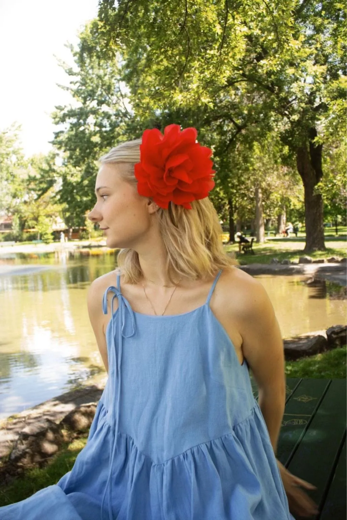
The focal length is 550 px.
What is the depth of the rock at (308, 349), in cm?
425.0
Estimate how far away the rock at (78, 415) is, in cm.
308.8
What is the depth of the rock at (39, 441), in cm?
284.0
